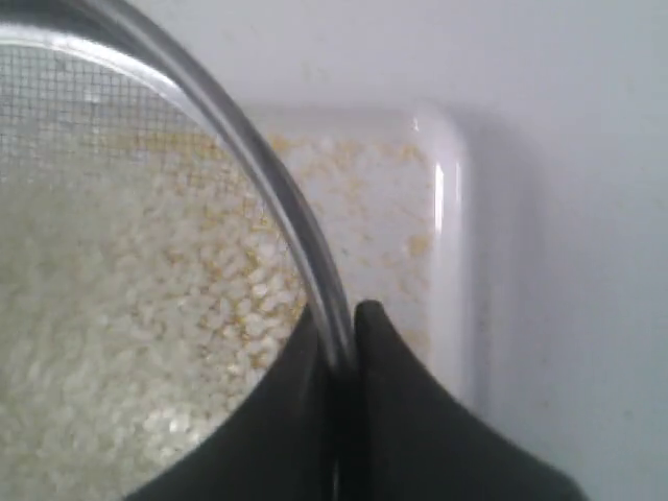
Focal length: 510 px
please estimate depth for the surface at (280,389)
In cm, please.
about 8.7cm

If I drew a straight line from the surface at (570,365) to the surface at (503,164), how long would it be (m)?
about 0.087m

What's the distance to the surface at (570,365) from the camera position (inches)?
about 8.4in

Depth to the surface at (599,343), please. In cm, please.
about 21.1cm

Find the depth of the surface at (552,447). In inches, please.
about 8.3in

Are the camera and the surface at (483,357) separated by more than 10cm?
yes

